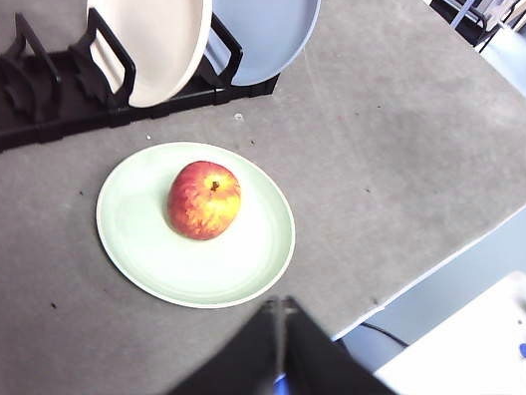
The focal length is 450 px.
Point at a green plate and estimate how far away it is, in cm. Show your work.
Pixel: (142, 235)
Endpoints: (97, 224), (294, 224)
Apparent size = 294 - 97 = 197 px
Physical size: about 20.1 cm
Depth = focal length * physical size / apparent size = 450 * 20.1 / 197 = 45.9 cm
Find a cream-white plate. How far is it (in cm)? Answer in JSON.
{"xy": [152, 31], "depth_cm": 51.4}
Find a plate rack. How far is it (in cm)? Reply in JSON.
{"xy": [45, 105], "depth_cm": 48.5}
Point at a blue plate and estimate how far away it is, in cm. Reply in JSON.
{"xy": [268, 21], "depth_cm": 58.5}
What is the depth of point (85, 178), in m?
0.47
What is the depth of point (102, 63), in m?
0.54
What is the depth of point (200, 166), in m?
0.45
